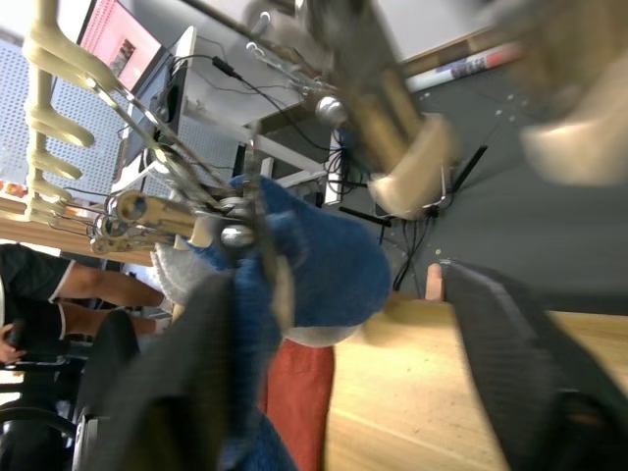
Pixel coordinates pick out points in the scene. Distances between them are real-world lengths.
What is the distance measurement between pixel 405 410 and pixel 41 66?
0.296 metres

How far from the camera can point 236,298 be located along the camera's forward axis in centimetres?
8.6

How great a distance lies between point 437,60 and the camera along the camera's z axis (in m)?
1.055

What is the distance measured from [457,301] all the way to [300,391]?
30.0 centimetres

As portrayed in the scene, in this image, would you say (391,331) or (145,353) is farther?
(391,331)

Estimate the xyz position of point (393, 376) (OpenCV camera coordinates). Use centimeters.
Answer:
(6.2, 11.2, 30.1)

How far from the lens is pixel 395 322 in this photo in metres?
0.311

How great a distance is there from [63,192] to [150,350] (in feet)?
0.463

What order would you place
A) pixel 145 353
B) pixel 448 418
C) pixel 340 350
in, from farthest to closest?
pixel 340 350
pixel 448 418
pixel 145 353

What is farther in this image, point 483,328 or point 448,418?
point 448,418

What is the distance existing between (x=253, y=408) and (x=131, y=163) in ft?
4.203

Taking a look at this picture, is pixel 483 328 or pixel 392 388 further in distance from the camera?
pixel 392 388

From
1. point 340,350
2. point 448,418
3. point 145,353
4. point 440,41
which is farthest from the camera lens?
point 440,41

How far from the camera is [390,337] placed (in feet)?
1.024

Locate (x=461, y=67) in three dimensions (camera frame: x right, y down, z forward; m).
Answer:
(0.390, -0.443, 1.007)

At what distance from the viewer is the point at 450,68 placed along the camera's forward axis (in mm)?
1028

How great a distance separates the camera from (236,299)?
86mm

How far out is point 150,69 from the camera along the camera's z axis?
1166 mm

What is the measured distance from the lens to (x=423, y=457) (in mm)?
267

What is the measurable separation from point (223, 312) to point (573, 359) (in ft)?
0.217

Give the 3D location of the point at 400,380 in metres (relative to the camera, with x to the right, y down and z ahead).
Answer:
(0.067, 0.113, 0.295)

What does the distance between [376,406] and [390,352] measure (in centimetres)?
4.5

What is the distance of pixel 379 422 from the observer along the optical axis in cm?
30.1
